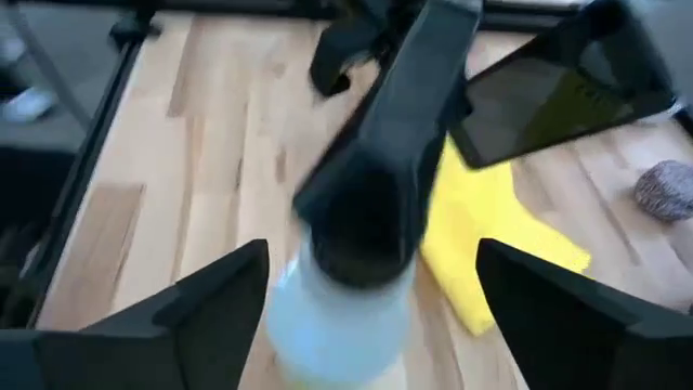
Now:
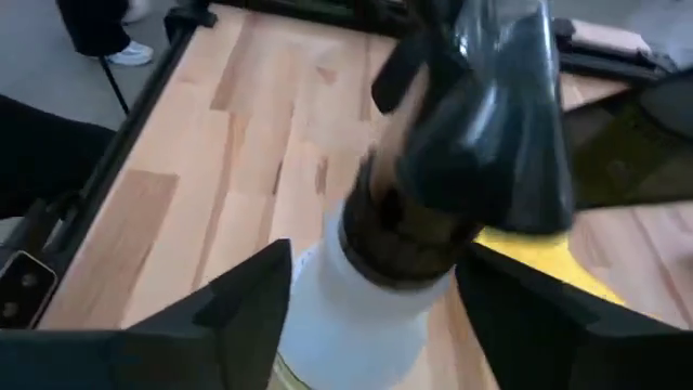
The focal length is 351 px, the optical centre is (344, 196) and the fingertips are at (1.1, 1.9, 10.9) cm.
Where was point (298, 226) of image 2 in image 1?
[264, 217]
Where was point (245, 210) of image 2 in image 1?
[212, 209]
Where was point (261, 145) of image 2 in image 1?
[220, 145]
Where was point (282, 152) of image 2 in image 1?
[240, 149]
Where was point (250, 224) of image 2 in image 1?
[219, 222]
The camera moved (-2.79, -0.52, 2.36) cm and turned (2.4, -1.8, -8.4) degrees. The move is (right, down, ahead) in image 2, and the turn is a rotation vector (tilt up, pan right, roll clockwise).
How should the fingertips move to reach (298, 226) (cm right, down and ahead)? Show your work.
In image 1: (264, 217)
Lens distortion: small
Corrected for the turn = (264, 217) rotated by (-2.4, 1.8, 8.4) degrees = (272, 220)
Disparity in x = 272 - 298 = -26 px
Pixels from centre = 272 - 344 = -72 px
Depth = (focal length * move right - pixels from centre * move ahead) / disparity = (351 * (-2.79) - (-72) * 2.36) / (-26) = (-979.29 - (-169.92)) / (-26) = -809.37 / (-26) = 31.1 cm
Right of the camera = (x - centre x) * depth / focal length = (298 - 344) * 31.1 / 351 = -4.1 cm
Down from the camera = (y - centre y) * depth / focal length = (226 - 196) * 31.1 / 351 = 2.7 cm
From the fingertips = (right, down, depth) - fingertips = (-4.1, 2.7, 31.1) - (1.1, 1.9, 10.9) = (-5.2, 0.8, 20.2) cm
Is that point where the fingertips would close? no
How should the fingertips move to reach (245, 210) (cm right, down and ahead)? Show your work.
In image 1: (212, 209)
Lens distortion: small
Corrected for the turn = (212, 209) rotated by (-2.4, 1.8, 8.4) degrees = (223, 205)
Disparity in x = 223 - 245 = -22 px
Pixels from centre = 223 - 344 = -121 px
Depth = (focal length * move right - pixels from centre * move ahead) / disparity = (351 * (-2.79) - (-121) * 2.36) / (-22) = (-979.29 - (-285.56)) / (-22) = -693.73 / (-22) = 31.5 cm
Right of the camera = (x - centre x) * depth / focal length = (245 - 344) * 31.5 / 351 = -8.9 cm
Down from the camera = (y - centre y) * depth / focal length = (210 - 196) * 31.5 / 351 = 1.3 cm
From the fingertips = (right, down, depth) - fingertips = (-8.9, 1.3, 31.5) - (1.1, 1.9, 10.9) = (-10.0, -0.6, 20.6) cm
Is that point where the fingertips would close? no
